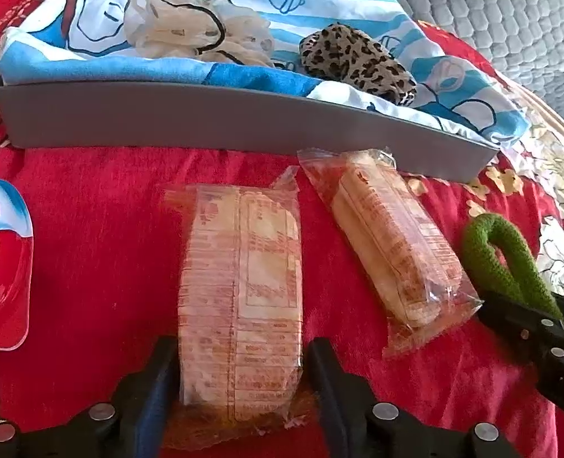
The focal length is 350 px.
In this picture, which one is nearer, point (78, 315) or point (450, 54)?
point (78, 315)

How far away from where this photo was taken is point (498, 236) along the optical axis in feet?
0.584

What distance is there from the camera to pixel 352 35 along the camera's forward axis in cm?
18.1

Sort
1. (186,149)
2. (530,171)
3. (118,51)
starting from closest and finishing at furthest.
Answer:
1. (186,149)
2. (118,51)
3. (530,171)

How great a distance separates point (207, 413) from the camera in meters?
0.086

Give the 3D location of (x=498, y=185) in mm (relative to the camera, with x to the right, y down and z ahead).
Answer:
(168, -36, 229)

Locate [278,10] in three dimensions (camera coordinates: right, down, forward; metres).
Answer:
(0.002, -0.216, 0.293)

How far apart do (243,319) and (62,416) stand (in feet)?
0.225

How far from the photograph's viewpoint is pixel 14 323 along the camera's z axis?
0.081 meters

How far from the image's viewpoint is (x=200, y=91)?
0.451 feet

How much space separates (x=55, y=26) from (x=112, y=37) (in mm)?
61

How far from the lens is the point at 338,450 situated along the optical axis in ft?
0.225

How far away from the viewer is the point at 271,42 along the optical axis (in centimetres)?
18.8

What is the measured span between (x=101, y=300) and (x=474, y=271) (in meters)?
0.177

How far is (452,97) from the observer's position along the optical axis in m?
0.226

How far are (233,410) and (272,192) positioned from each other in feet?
0.235

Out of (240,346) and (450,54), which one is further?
(450,54)

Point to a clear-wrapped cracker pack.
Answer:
(242, 286)
